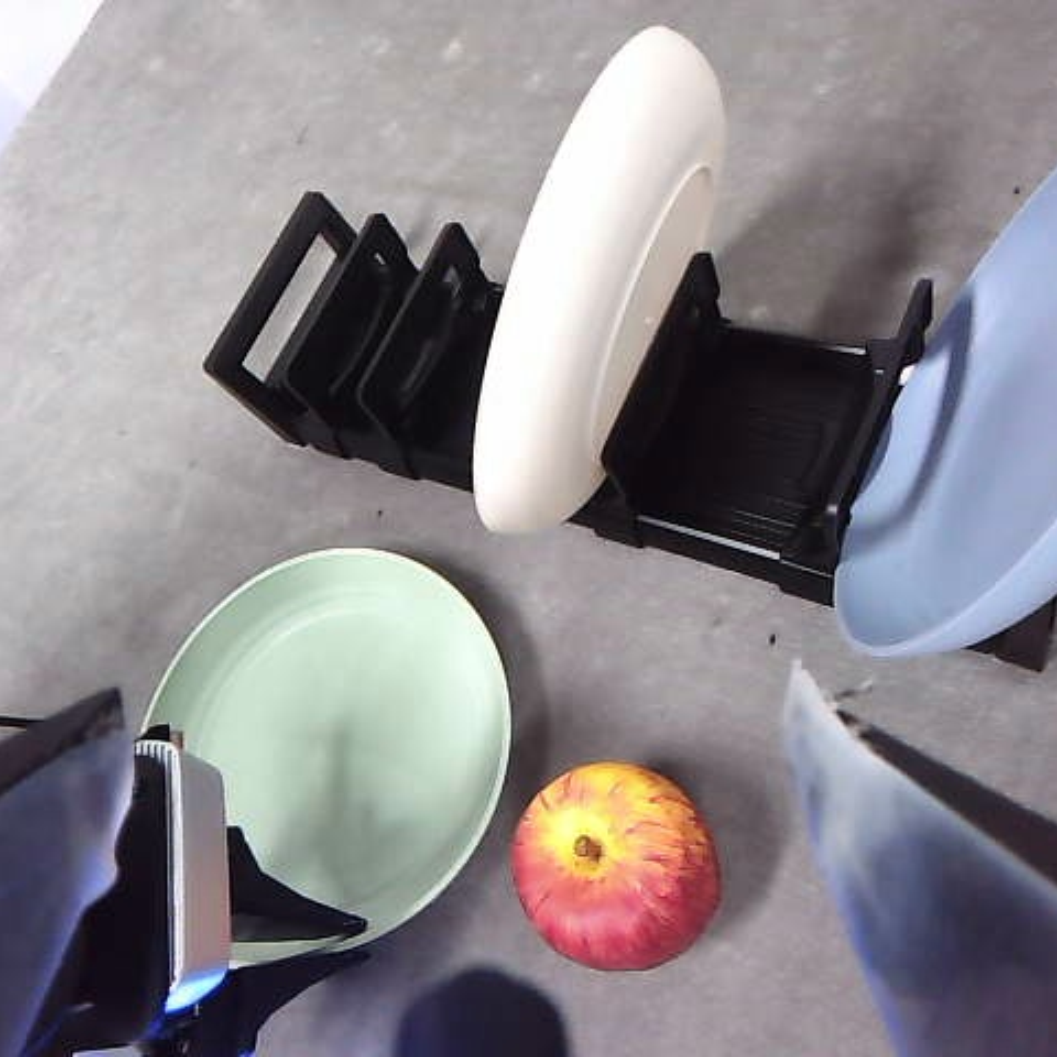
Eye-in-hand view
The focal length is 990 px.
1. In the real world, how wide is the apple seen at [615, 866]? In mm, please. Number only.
73
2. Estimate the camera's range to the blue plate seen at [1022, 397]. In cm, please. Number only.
35.7
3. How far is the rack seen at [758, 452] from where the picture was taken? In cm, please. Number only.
44.7
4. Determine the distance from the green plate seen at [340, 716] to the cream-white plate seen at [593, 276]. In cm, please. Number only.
26.0
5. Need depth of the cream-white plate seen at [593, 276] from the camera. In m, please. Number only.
0.310
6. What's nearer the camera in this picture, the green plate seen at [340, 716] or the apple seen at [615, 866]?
apple
